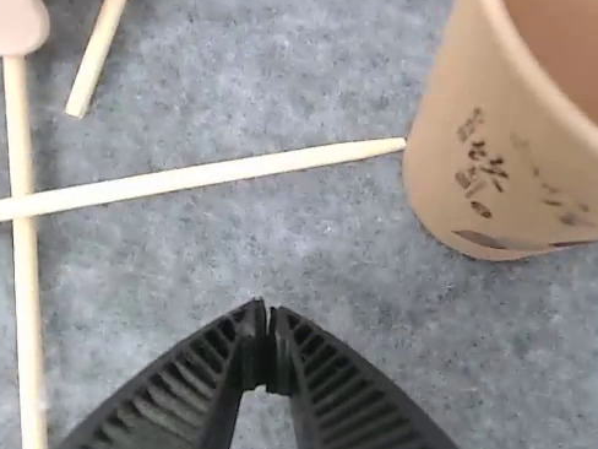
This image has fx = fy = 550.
[request] Tell me how far into the scene the chopstick at x=148, y=189 sits, measured from the camera. Use a full sentence.
[reply] The chopstick at x=148, y=189 is at a depth of 15.9 cm.
[request] Where along the depth axis is the upright cup at x=539, y=122, counting from the camera? Use a full sentence.
[reply] Along the camera's viewing axis, the upright cup at x=539, y=122 is 7.8 cm out.
[request] How far is pixel x=215, y=310 from where the picture was taken? Use a full sentence.
[reply] Measured from the camera, pixel x=215, y=310 is 15.2 cm away.
[request] I need to know which is nearer the camera, pixel x=234, y=128 or pixel x=417, y=160. Use a full sentence.
[reply] Between pixel x=234, y=128 and pixel x=417, y=160, the one more in the foreground is pixel x=417, y=160.
[request] How much further from the lens than pixel x=487, y=34 is pixel x=93, y=177? Use a full sentence.
[reply] How much farther pixel x=93, y=177 is than pixel x=487, y=34 from the camera: 8.4 cm.
[request] Pixel x=157, y=275 nearer to the lens than pixel x=450, y=182?
[reply] no
